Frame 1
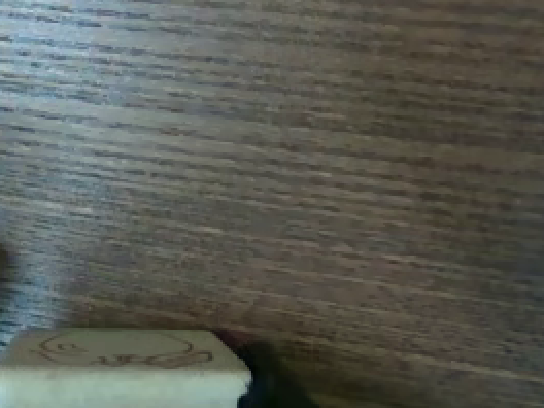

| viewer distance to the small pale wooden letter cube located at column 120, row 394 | 76 millimeters. |
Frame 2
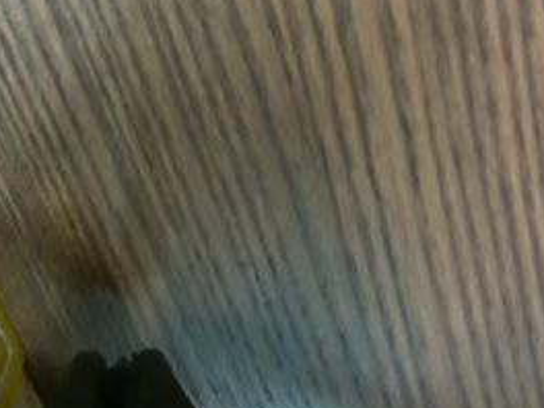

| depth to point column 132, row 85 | 92 millimeters. |
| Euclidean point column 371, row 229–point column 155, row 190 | 33 millimeters. |
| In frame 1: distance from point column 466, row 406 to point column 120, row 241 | 57 millimeters. |
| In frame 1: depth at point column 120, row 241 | 105 millimeters. |
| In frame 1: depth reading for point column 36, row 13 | 98 millimeters. |
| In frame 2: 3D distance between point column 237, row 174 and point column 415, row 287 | 34 millimeters. |
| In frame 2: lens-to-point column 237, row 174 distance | 100 millimeters. |
